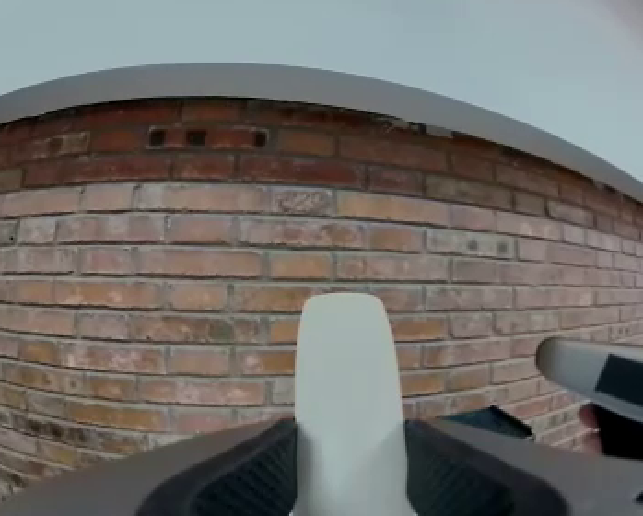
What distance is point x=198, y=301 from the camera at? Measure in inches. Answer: The depth is 18.7 inches.
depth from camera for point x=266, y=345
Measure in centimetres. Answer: 48.3 centimetres.
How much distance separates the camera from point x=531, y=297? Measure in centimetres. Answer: Depth: 56.7 centimetres.
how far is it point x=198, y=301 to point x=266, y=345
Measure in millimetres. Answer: Just about 145 millimetres.
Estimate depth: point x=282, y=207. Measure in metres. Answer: Roughly 0.505 metres.
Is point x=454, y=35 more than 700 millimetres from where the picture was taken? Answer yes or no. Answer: no
